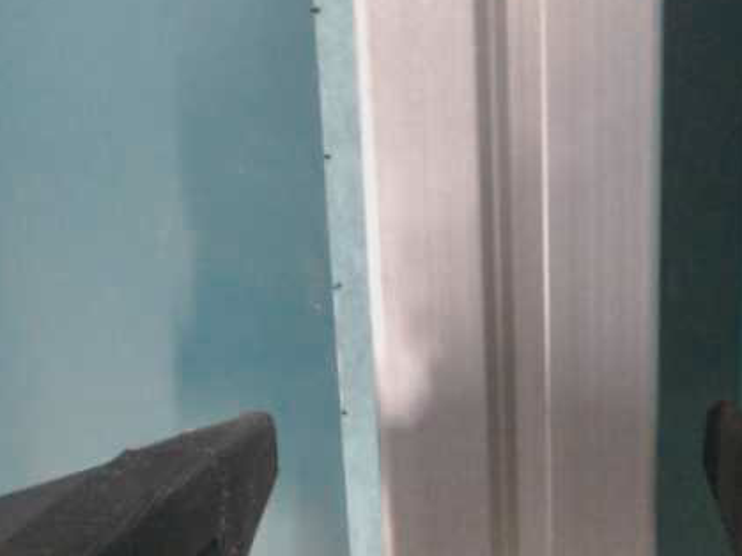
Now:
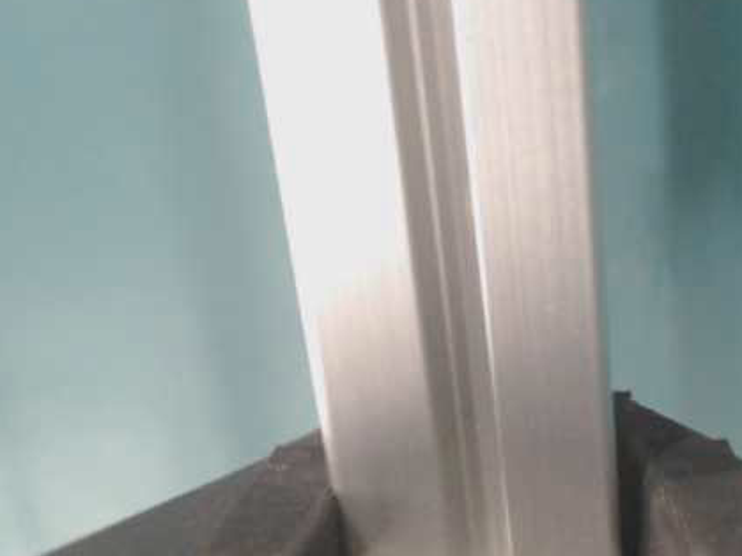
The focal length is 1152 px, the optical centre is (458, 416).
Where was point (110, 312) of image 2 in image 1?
out of view
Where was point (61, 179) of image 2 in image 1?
out of view
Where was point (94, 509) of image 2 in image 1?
out of view
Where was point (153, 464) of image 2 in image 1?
out of view
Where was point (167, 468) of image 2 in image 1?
out of view
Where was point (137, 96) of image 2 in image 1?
out of view
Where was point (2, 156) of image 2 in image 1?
out of view
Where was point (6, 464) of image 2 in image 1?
out of view
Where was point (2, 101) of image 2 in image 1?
out of view
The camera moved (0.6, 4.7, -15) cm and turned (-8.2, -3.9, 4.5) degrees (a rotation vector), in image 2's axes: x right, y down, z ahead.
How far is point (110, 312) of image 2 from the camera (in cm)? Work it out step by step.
Same point in image 1: out of view, so can't triangulate
Depth by eye ~ 34.5 cm
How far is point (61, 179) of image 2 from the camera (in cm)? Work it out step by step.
Same point in image 1: out of view, so can't triangulate
Depth by eye ~ 32.8 cm
